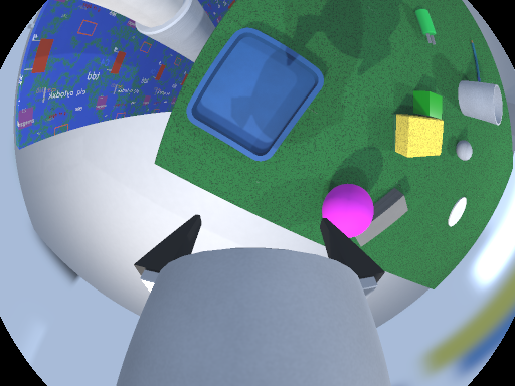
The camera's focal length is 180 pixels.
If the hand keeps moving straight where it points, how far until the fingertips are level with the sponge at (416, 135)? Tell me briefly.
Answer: Still 3.9 inches.
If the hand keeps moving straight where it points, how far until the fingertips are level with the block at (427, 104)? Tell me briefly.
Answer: Still 4.2 inches.
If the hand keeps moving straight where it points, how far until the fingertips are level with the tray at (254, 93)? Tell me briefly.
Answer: Still 5.2 inches.
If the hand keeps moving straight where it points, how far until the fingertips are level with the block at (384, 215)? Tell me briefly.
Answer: Still 4.1 inches.
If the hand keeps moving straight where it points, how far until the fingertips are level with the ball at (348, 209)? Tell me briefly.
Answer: Still 2.7 inches.
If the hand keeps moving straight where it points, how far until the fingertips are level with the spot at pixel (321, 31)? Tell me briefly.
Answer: Still 5.6 inches.
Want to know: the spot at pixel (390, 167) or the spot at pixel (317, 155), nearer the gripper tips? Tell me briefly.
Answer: closer: the spot at pixel (317, 155)
